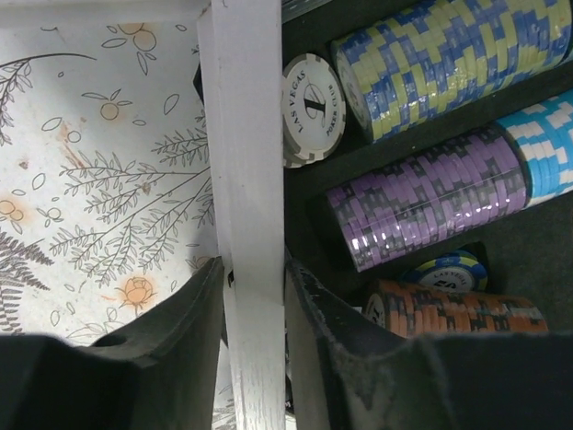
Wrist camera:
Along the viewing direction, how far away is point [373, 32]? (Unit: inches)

5.2

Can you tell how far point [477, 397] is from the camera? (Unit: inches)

1.2

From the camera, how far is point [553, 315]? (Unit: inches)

8.3

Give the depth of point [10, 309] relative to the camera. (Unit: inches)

8.8

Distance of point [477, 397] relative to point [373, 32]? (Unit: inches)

5.0

